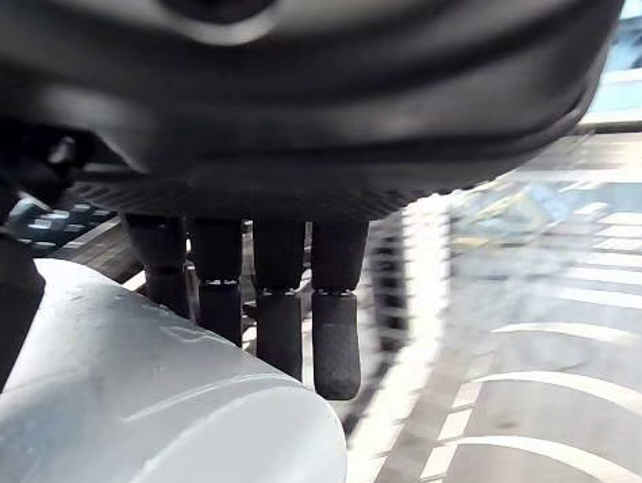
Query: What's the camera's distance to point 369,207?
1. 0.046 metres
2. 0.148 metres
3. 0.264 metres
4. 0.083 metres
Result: 4
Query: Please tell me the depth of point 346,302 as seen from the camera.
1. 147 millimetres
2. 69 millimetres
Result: 1
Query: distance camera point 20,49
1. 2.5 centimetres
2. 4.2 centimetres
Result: 2
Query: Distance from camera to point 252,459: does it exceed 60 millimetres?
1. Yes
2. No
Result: 1
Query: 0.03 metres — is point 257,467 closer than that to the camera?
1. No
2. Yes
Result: 1
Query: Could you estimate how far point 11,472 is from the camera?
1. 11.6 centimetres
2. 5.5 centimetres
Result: 2
